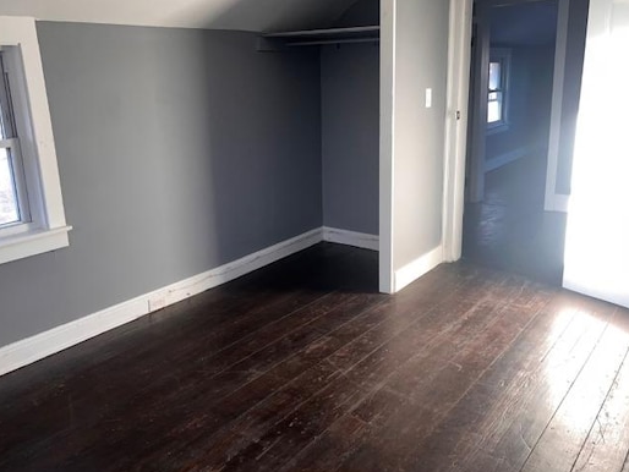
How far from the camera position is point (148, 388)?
2694 millimetres

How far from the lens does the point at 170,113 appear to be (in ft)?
11.2

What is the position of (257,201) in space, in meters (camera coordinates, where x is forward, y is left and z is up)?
(4.18, 0.42, 0.26)

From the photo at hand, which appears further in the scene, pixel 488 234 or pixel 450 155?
pixel 488 234

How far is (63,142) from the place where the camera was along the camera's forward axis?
2.92m

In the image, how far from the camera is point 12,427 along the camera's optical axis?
243 centimetres

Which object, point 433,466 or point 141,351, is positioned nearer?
point 433,466

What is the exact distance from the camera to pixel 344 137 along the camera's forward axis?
4515mm

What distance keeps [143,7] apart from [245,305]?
1.83m

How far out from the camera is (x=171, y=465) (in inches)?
86.1

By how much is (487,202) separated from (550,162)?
76 cm

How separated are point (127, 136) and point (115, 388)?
1.39 metres

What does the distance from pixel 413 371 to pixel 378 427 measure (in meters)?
0.49

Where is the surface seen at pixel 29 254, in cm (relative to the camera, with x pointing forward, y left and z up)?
(285, 143, -10)

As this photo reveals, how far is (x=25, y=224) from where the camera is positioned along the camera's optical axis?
2934 millimetres

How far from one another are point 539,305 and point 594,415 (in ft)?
3.66

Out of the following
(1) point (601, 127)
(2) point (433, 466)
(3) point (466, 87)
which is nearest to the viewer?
(2) point (433, 466)

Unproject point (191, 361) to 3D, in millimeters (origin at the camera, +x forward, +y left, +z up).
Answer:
(2933, 628, -638)

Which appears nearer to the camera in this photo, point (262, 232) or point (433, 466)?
point (433, 466)

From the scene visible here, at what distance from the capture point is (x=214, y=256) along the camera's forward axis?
390cm

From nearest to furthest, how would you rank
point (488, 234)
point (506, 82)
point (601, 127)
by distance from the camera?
point (601, 127) → point (488, 234) → point (506, 82)

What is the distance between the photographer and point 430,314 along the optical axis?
3401 millimetres

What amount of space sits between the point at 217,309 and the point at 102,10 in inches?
71.5
